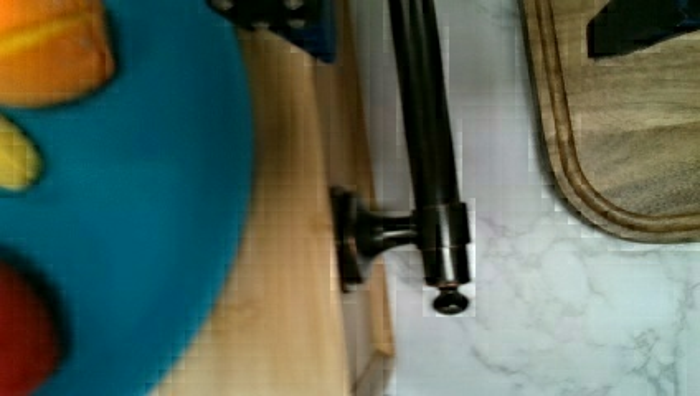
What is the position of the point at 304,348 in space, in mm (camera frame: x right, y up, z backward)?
(-20, -60, -194)

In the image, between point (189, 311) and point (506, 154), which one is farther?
point (506, 154)

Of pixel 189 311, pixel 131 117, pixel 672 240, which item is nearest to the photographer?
pixel 189 311

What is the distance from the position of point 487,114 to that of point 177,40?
0.188m

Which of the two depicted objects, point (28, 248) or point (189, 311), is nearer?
point (189, 311)

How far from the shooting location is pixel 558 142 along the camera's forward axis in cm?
28.8

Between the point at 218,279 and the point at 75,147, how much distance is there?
0.091m

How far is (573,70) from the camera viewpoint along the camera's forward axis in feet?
0.947

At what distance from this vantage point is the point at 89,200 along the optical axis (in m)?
0.210

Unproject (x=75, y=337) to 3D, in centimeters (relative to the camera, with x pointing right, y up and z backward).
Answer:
(-11.4, -5.9, -20.7)

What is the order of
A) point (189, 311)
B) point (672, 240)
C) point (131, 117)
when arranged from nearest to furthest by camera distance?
point (189, 311), point (131, 117), point (672, 240)

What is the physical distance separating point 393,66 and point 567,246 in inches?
5.98

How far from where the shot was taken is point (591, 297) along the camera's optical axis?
296 mm

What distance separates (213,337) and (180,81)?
101 millimetres

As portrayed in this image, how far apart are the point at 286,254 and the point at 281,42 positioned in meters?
0.084

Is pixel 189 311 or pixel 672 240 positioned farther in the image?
pixel 672 240

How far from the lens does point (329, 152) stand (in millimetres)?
216

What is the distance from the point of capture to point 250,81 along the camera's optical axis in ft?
0.669

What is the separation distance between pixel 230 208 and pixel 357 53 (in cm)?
17.9

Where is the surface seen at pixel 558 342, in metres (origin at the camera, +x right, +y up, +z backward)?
(0.118, -0.088, -0.299)

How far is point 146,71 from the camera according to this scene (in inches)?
8.07

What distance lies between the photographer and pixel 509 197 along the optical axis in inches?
12.10

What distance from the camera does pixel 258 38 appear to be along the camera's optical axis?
20.4 centimetres
